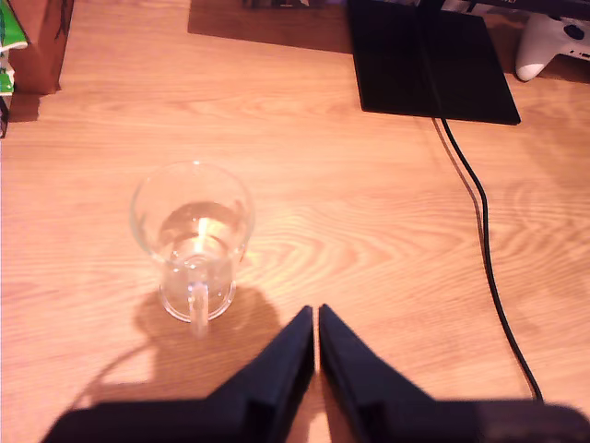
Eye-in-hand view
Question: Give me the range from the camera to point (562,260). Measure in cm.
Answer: It's roughly 38.9 centimeters from the lens.

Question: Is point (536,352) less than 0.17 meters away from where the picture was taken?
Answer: nope

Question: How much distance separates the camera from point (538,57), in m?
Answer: Somewhere near 0.488 meters.

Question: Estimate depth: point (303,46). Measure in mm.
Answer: 460 millimeters, roughly.

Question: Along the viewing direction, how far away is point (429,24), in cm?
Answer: It's about 50.4 centimeters away.

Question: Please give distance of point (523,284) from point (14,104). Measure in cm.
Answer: roughly 46.2 centimeters

